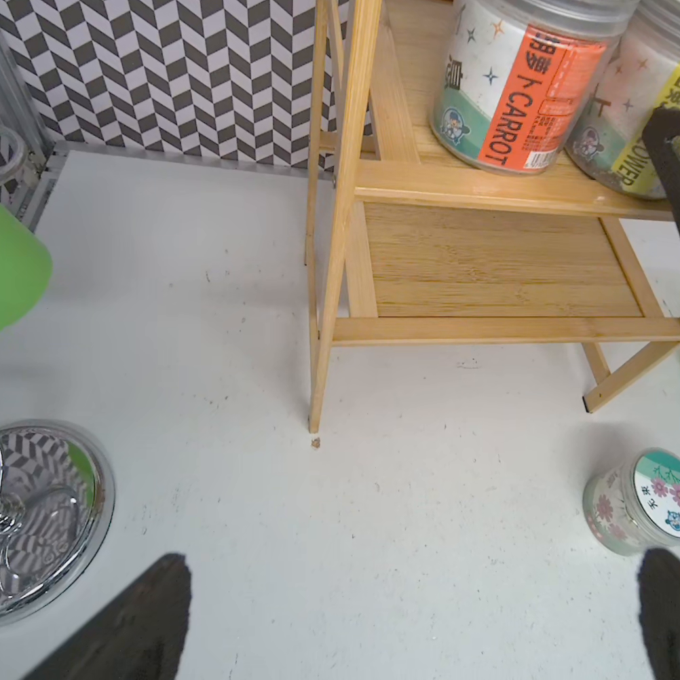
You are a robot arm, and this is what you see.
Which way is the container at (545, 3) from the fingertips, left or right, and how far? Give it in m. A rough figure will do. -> 0.06 m right
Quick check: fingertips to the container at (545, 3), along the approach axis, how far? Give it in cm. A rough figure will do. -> 16 cm
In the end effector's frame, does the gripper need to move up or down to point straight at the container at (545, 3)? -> up
